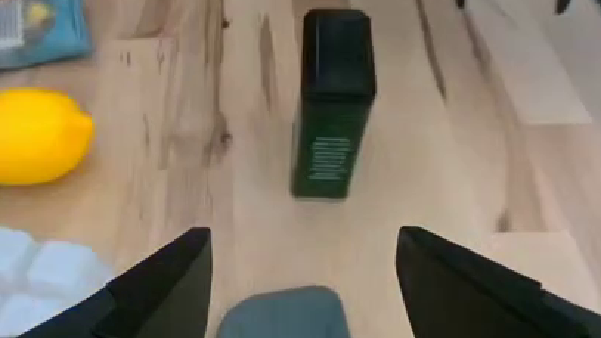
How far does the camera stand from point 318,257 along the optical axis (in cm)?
26.2

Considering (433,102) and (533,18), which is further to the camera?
(533,18)

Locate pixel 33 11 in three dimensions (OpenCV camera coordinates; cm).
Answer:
(-19.1, -11.3, 32.2)

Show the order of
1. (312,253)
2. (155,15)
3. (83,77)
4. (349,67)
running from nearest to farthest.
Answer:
(349,67)
(312,253)
(83,77)
(155,15)

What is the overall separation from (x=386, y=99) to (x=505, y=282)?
265 mm

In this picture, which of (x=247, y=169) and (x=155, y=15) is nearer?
(x=247, y=169)

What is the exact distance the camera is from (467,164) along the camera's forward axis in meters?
0.309

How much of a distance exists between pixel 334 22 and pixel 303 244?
11.7 centimetres

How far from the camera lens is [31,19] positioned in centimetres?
31.7

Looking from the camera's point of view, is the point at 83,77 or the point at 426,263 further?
the point at 83,77

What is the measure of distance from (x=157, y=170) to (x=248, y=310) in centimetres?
10.4

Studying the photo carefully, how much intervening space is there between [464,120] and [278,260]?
0.163 meters

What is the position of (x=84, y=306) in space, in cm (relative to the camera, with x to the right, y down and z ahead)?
(-3.1, 1.9, 6.5)

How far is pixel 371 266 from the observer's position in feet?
0.859

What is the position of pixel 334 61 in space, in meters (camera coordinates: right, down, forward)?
(0.014, -0.048, 0.215)

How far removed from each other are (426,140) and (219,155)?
0.435ft

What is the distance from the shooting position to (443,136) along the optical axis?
321 mm

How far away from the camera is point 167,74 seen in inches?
12.87

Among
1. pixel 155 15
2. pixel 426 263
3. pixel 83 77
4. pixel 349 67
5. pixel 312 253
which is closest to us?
pixel 426 263

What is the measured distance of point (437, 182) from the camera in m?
0.299

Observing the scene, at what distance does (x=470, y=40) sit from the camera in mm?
378

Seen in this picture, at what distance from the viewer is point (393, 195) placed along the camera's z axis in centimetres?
29.0

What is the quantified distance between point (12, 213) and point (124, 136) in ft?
0.261
